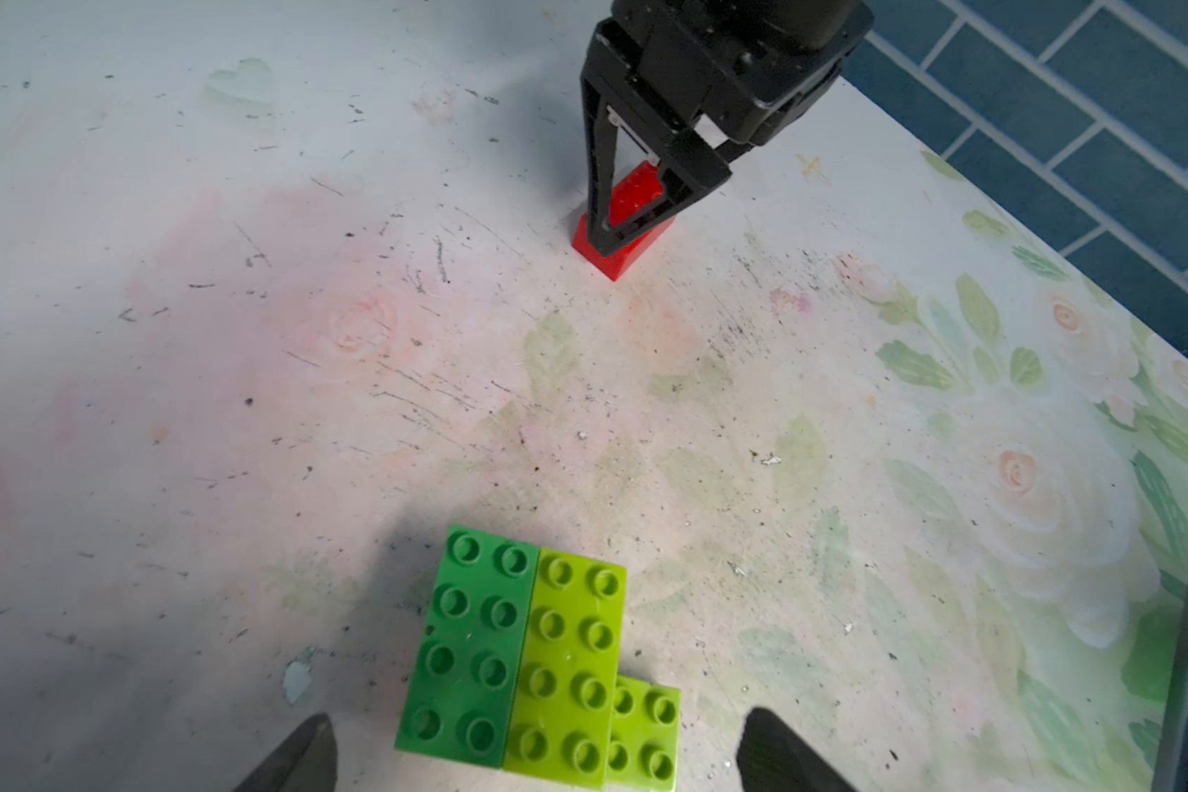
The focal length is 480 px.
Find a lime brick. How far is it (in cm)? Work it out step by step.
Position in the image: (565, 684)
Edge pixels: (521, 660), (615, 677)
Apparent span = √((615 - 521)² + (677 - 660)²) = 96 px
Physical span ≈ 3.0 cm
Distance from the camera = focal length · physical span / apparent span = 480 · 3.0 / 96 = 15.0 cm
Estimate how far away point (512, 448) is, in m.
0.211
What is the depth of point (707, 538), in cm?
21.5
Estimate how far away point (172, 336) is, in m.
0.200
